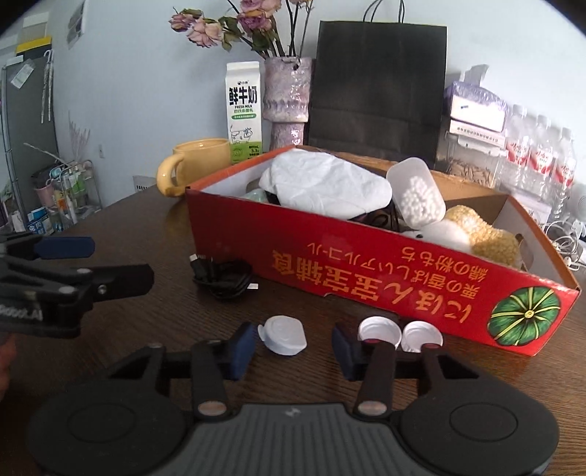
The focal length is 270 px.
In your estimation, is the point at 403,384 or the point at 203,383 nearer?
the point at 203,383

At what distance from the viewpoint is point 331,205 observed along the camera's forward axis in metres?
0.21

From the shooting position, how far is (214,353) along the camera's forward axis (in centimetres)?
8.6

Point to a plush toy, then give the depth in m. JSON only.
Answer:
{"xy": [491, 242], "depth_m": 0.205}

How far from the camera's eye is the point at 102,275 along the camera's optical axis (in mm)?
111

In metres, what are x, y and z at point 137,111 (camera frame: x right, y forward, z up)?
(-0.658, 0.874, 0.643)

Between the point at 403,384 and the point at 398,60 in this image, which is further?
the point at 398,60

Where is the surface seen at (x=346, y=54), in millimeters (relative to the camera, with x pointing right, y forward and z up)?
(98, 393, 395)

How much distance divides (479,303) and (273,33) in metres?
0.56

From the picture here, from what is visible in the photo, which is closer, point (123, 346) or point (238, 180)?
point (123, 346)

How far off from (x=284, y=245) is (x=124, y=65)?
1.27 meters

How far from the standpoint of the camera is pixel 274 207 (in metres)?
0.18

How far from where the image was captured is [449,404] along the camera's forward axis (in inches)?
2.06

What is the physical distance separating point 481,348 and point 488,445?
0.546 ft

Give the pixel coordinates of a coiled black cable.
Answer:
[223,278]

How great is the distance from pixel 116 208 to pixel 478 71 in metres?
0.65

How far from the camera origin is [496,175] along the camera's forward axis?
1.185ft

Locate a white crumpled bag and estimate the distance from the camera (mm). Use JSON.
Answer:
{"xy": [322, 183], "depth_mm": 226}

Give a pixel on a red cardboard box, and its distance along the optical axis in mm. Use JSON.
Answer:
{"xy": [366, 256], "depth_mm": 173}

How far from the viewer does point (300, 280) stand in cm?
21.1

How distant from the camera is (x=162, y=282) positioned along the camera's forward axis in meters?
0.22

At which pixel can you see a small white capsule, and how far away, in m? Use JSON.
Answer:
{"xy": [284, 335], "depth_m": 0.163}
